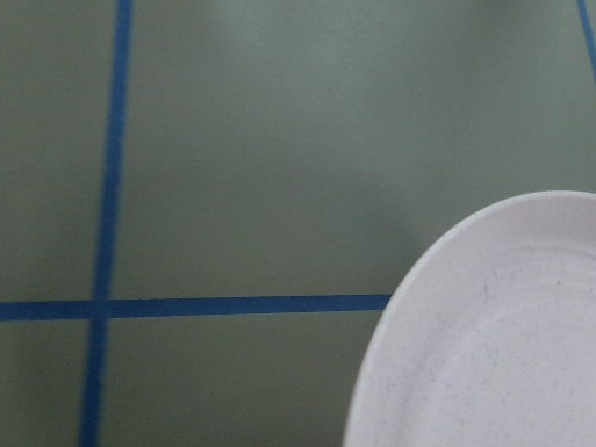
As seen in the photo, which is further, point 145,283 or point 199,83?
point 199,83

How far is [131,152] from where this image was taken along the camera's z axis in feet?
1.109

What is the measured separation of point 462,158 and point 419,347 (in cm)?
25.0

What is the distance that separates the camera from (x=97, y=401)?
0.291 meters

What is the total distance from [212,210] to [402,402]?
0.626ft

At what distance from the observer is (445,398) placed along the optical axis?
0.202m

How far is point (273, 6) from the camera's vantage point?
15.85 inches

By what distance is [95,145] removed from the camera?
1.091 feet

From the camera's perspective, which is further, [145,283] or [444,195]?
[444,195]

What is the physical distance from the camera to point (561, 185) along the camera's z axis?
17.00 inches

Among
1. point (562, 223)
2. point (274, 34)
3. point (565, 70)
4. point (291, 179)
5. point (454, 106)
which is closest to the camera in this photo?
point (562, 223)

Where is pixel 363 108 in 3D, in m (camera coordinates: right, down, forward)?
(0.048, -0.085, 0.398)

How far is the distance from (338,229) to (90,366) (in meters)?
0.172

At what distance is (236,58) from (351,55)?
0.090 metres

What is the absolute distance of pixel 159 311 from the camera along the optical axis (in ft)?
1.032

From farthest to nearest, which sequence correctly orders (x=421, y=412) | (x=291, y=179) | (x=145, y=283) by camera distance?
(x=291, y=179), (x=145, y=283), (x=421, y=412)

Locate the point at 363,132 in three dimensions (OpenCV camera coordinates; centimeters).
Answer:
(4.7, -6.6, 39.2)

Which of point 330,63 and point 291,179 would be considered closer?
point 291,179

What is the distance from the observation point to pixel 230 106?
36.7 centimetres

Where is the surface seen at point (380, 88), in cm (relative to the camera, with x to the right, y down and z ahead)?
(6.2, -10.2, 40.8)

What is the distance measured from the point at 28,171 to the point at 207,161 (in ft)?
0.343

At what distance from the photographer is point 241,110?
369 millimetres

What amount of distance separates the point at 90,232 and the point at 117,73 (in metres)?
0.108
